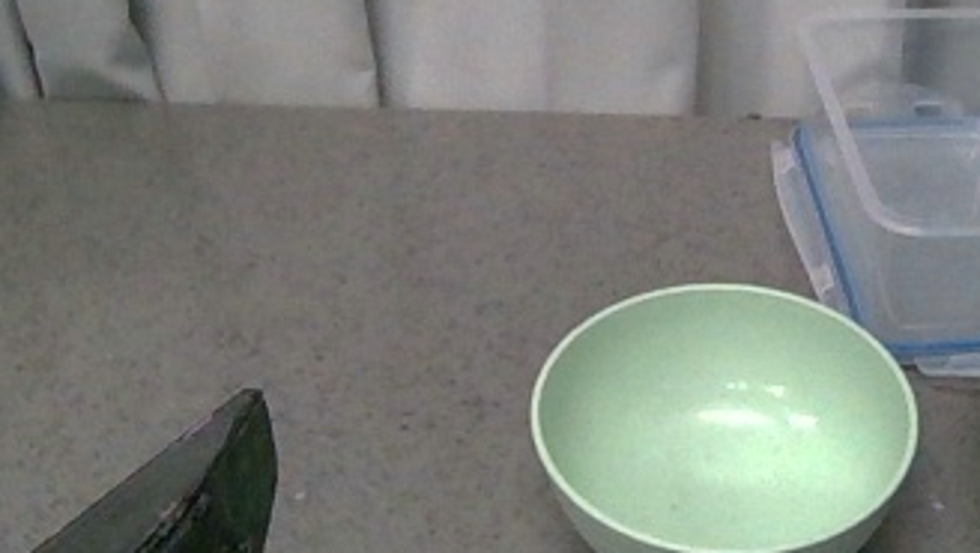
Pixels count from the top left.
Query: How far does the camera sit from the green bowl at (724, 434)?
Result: 46.4 cm
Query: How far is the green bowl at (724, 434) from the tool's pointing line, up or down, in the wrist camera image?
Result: 25.8 cm down
